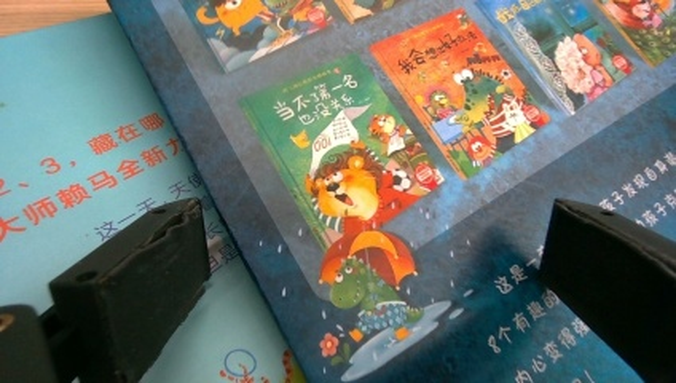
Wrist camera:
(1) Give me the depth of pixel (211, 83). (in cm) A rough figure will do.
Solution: 10 centimetres
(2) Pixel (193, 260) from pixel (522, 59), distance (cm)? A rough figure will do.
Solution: 12 centimetres
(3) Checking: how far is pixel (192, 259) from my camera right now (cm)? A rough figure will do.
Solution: 8 centimetres
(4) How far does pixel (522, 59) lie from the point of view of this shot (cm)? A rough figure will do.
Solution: 12 centimetres
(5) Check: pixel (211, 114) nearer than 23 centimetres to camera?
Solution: Yep
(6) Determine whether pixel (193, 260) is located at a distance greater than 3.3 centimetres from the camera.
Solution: Yep
